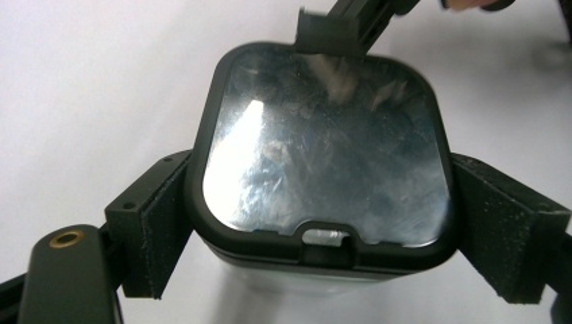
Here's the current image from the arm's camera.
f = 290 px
[INFO] camera-to-surface at column 166, row 262 distance (centimeters): 7.7
[INFO] how much farther the surface at column 479, row 41 is than the surface at column 331, row 240 (centimeters): 17.3
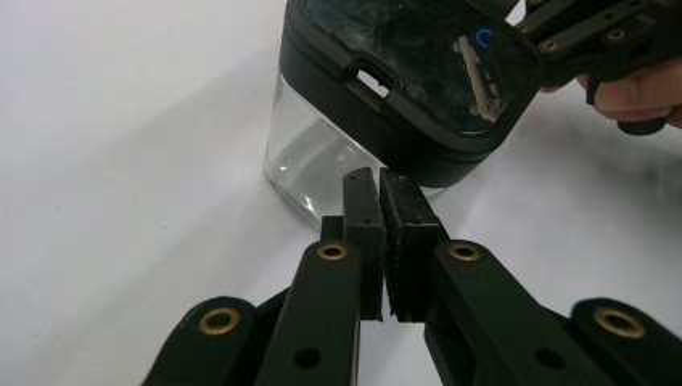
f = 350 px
[INFO] camera-to-surface at column 388, row 110 distance (centimeters): 9.5
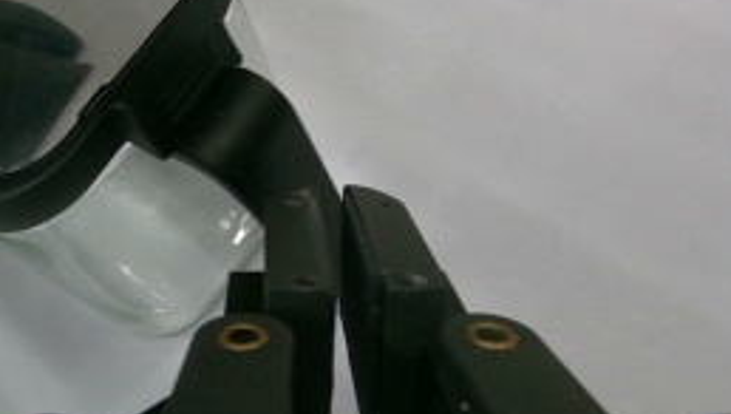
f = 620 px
[INFO] camera-to-surface at column 126, row 171 distance (centimeters): 19.1
